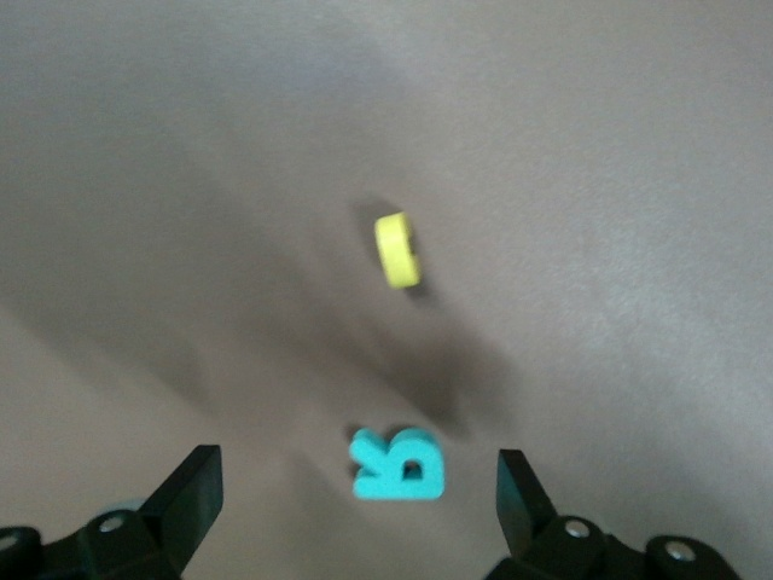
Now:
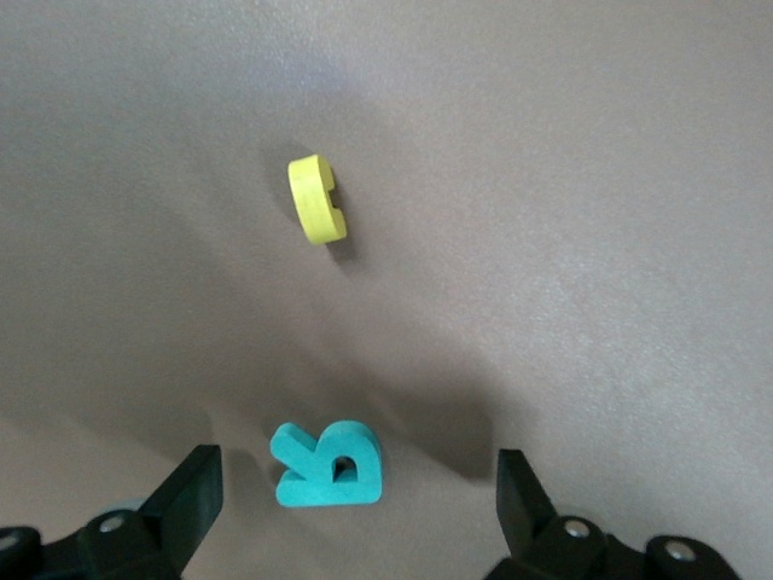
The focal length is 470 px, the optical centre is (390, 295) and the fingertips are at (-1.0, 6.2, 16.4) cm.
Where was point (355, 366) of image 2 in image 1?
[424, 384]
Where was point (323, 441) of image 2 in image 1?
[393, 446]
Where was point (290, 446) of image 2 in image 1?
[365, 449]
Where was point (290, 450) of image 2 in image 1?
[365, 452]
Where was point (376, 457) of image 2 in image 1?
[439, 461]
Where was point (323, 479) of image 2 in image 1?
[393, 477]
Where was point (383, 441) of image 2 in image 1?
[445, 447]
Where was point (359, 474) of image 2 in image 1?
[424, 475]
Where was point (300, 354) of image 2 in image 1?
[378, 372]
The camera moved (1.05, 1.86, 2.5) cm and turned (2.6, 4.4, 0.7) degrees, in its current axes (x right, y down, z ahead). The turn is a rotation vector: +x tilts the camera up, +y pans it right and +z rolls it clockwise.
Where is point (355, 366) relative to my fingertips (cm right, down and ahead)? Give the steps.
Same point in image 1: (424, 384)
Lens distortion: small
Without the rotation = (424, 384) rotated by (-2.6, -4.4, -0.7) degrees = (389, 406)
Disparity in y = 406 - 366 = 40 px
Pixels from centre = 406 - 295 = 111 px
Depth = (focal length × move down - pixels from centre × move ahead) / disparity = (470 × 1.86 - 111 × 2.5) / 40 = (874.2 - 277.5) / 40 = 596.7 / 40 = 14.9 cm
Right of the camera = (x - centre x) × depth / focal length = (355 - 390) × 14.9 / 470 = -1.1 cm
Down from the camera = (y - centre y) × depth / focal length = (366 - 295) × 14.9 / 470 = 2.3 cm
From the fingertips = (right, down, depth) - fingertips = (-1.1, 2.3, 14.9) - (-1.0, 6.2, 16.4) = (-0.1, -3.9, -1.5) cm
Between the fingers? no
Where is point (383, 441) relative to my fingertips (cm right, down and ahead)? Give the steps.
Same point in image 1: (445, 447)
Lens distortion: small
Without the rotation = (445, 447) rotated by (-2.6, -4.4, -0.7) degrees = (411, 469)
Disparity in x = 411 - 383 = 28 px
Pixels from centre = 411 - 390 = 21 px
Depth = (focal length × move right - pixels from centre × move ahead) / disparity = (470 × 1.05 - 21 × 2.5) / 28 = (493.5 - 52.5) / 28 = 441 / 28 = 15.8 cm
Right of the camera = (x - centre x) × depth / focal length = (383 - 390) × 15.8 / 470 = -0.2 cm
Down from the camera = (y - centre y) × depth / focal length = (441 - 295) × 15.8 / 470 = 4.9 cm
From the fingertips = (right, down, depth) - fingertips = (-0.2, 4.9, 15.8) - (-1.0, 6.2, 16.4) = (0.8, -1.3, -0.6) cm
Between the fingers? maybe
